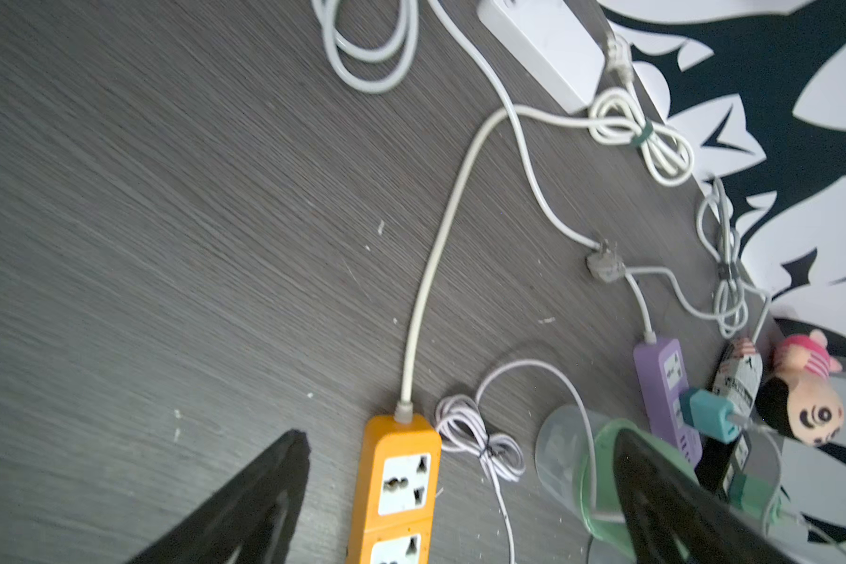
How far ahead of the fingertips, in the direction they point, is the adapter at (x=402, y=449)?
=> ~7.5 cm
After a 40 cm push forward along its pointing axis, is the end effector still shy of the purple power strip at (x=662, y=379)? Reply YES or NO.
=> NO
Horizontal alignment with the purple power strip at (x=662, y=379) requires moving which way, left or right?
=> right
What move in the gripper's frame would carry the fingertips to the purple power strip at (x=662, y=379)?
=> right 24.3 cm, down 18.1 cm, forward 21.1 cm
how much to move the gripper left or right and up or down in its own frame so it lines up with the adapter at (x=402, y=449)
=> left 3.4 cm, down 10.6 cm
